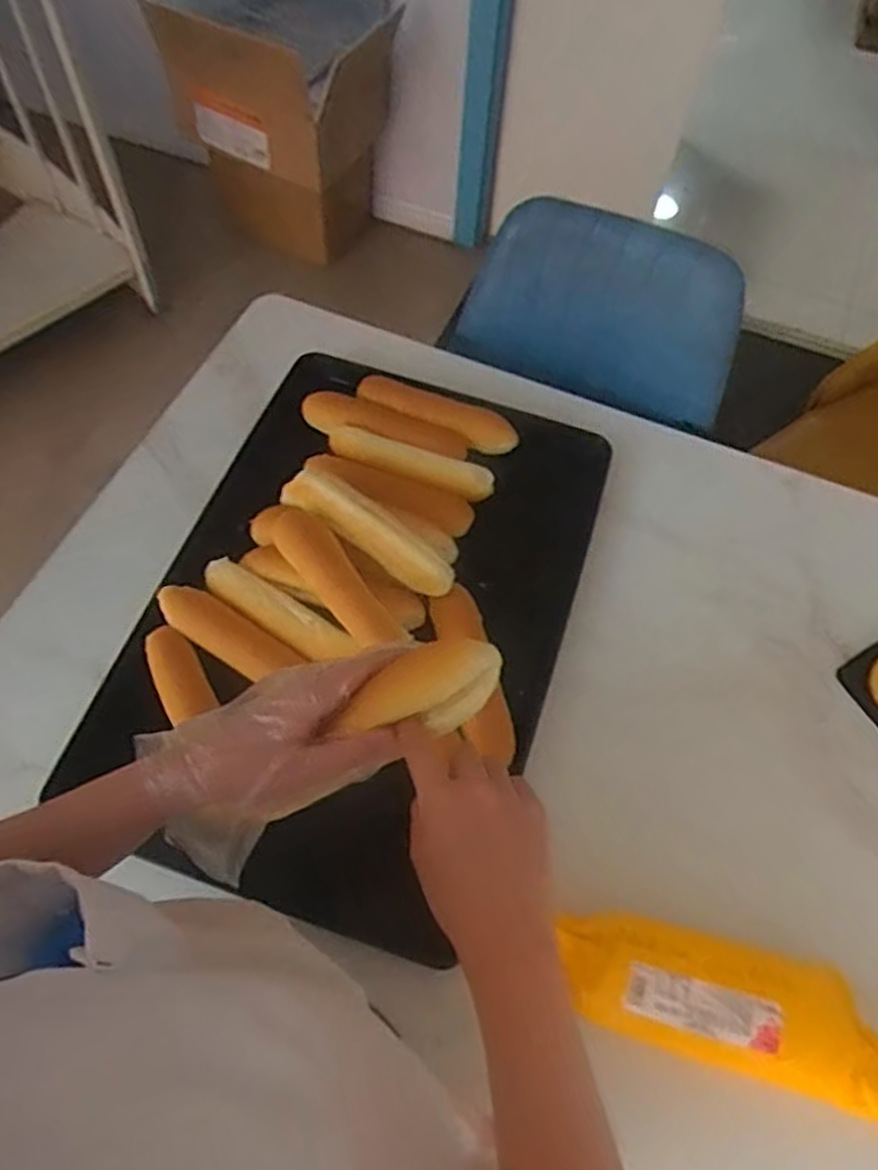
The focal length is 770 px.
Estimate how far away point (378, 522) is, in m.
0.741
